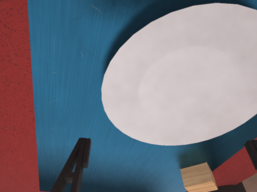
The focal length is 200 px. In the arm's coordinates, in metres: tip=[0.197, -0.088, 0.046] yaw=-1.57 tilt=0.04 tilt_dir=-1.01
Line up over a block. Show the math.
Block: pixel (198, 178)
Where the gripper would land: (149, 54)
Error right in the image ≈ 0.101 m
Error up in the image ≈ -0.216 m
Image right, in the arm's axes = (cos(yaw), sin(yaw)) = (cos(-1.57), sin(-1.57)) = (0.001, -1.000)
Image up, in the arm's axes = (-sin(yaw), cos(yaw)) = (1.000, 0.001)
Move = error right × image right + error up × image up = 0.101 × (0.001, -1.000) + (-0.216) × (1.000, 0.001) = (-0.216, -0.101) m
Goal = tip + move = (0.197, -0.088) + (-0.216, -0.101) = (-0.019, -0.189) m
Length of the move = √((-0.216)² + (-0.101)²) = 0.238 m
Lined up before moving (within 0.02 m)? 0.238 ≥ 0.02, so no
